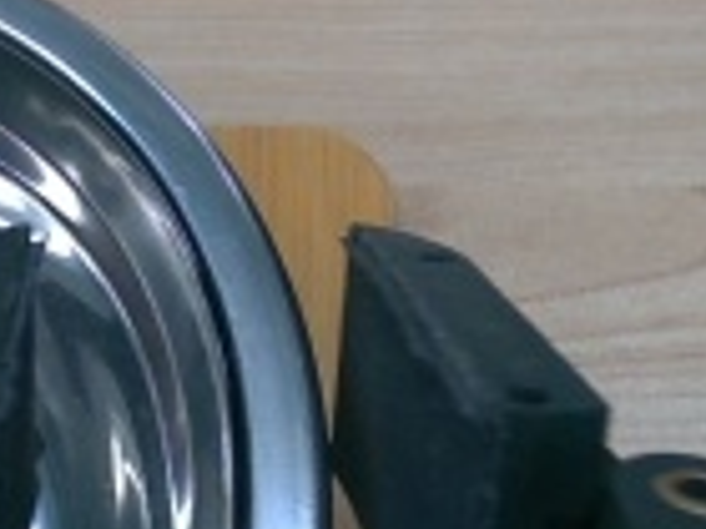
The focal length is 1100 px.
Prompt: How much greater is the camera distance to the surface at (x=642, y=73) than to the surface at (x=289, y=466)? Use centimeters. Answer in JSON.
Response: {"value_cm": 8.9}

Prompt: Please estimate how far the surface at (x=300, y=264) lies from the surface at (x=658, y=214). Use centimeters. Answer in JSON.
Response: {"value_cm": 5.1}

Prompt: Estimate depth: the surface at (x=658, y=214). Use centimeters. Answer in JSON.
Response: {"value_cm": 16.7}

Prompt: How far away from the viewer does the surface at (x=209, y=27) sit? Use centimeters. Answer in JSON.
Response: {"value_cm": 18.1}

